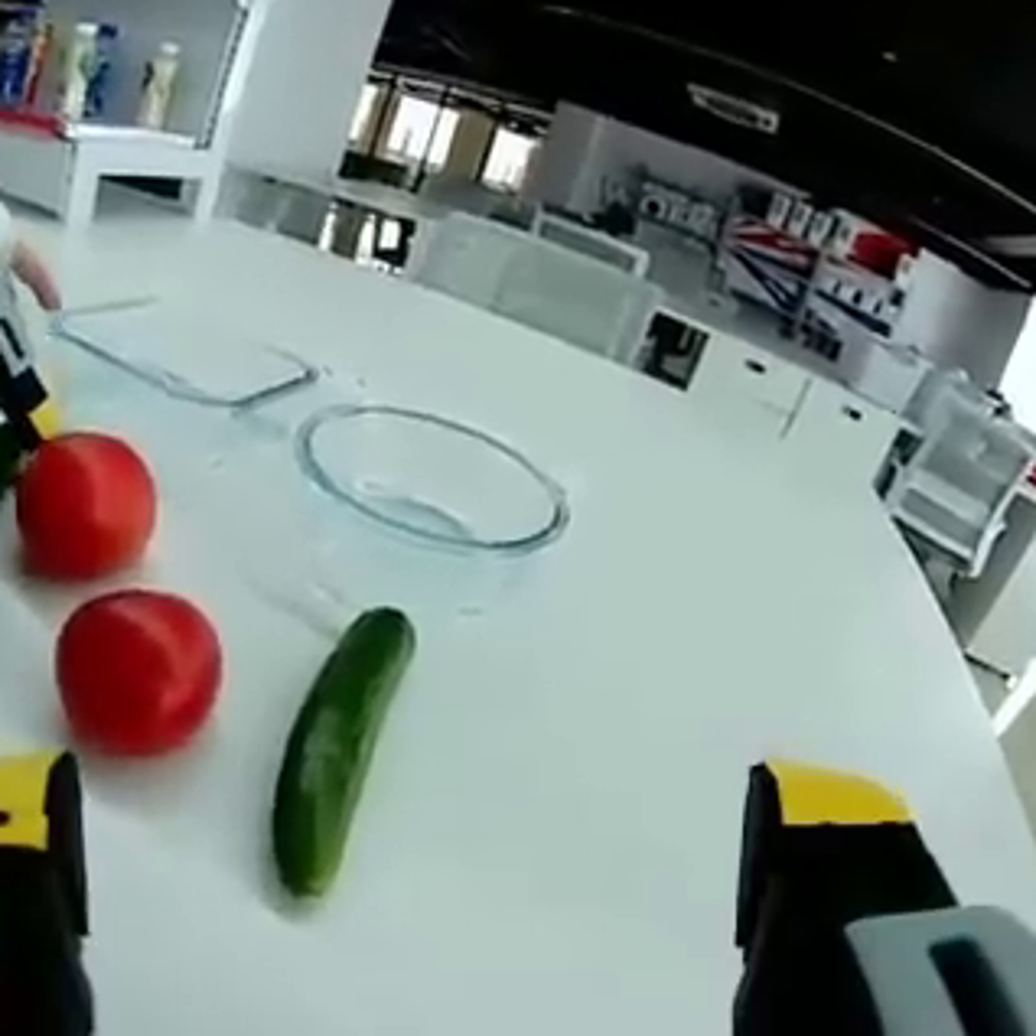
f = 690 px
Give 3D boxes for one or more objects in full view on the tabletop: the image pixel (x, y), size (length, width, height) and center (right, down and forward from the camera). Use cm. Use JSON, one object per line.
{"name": "red tomato", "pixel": [138, 672], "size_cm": [6.0, 3.9, 5.6], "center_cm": [-14.0, 7.0, 22.3]}

